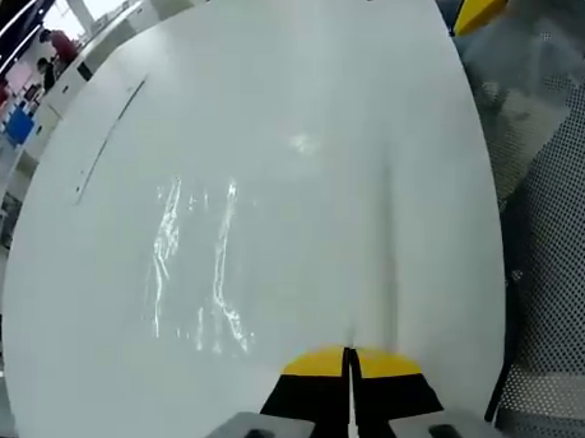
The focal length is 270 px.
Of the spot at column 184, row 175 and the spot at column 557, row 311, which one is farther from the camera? the spot at column 184, row 175
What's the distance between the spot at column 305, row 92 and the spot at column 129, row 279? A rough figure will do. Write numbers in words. twenty-nine centimetres
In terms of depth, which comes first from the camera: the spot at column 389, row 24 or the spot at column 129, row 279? the spot at column 129, row 279
